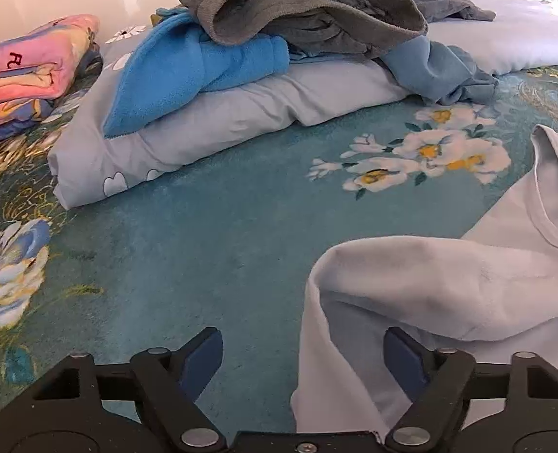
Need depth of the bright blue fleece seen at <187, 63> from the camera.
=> It's about 0.287 m away.
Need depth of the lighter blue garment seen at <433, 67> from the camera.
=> It's about 0.340 m away.
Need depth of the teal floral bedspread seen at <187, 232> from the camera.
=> It's about 0.282 m away.
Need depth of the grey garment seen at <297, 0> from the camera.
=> It's about 0.264 m away.
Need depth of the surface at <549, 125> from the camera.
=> It's about 0.307 m away.
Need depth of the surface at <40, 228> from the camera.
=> It's about 0.341 m away.
